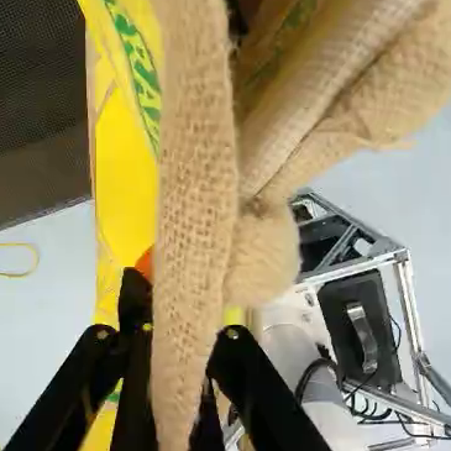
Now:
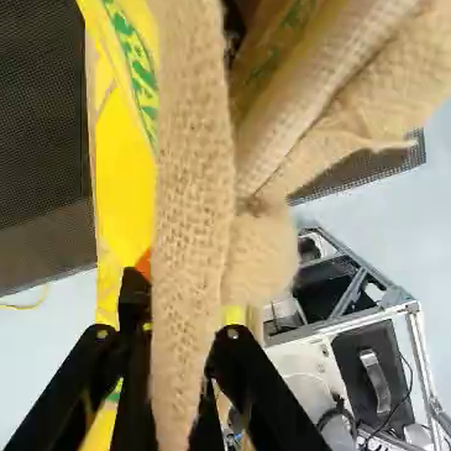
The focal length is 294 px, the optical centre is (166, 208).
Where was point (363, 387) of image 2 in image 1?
[350, 342]
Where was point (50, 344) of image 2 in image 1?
[42, 312]
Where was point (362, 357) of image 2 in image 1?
[349, 311]
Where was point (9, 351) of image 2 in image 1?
[1, 320]
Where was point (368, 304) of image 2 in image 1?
[356, 256]
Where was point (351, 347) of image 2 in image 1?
[338, 301]
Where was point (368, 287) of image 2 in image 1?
[358, 242]
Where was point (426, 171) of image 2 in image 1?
[423, 138]
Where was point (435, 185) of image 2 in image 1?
[432, 154]
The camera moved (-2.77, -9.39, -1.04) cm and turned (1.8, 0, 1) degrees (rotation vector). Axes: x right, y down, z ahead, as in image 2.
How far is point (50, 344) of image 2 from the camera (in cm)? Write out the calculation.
Same point in image 1: (42, 312)
Lens distortion: small
Corrected for the turn = (42, 312) rotated by (-1.8, 0, -1) degrees = (42, 325)
Shift in y = 325 − 344 = -19 px
Pixels from centre = 325 − 208 = 117 px
Depth = (focal length × move down − pixels from centre × move ahead) / shift = (294 × (-9.39) − 117 × (-1.04)) / (-19) = (-2760.66 − (-121.68)) / (-19) = -2638.98 / (-19) = 138.9 cm
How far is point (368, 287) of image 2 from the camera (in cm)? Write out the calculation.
Same point in image 1: (358, 242)
Lens distortion: small
Corrected for the turn = (358, 242) rotated by (-1.8, 0, -1) degrees = (359, 248)
Shift in y = 248 − 287 = -39 px
Pixels from centre = 248 − 208 = 40 px
Depth = (focal length × move down − pixels from centre × move ahead) / shift = (294 × (-9.39) − 40 × (-1.04)) / (-39) = (-2760.66 − (-41.6)) / (-39) = -2719.06 / (-39) = 69.7 cm
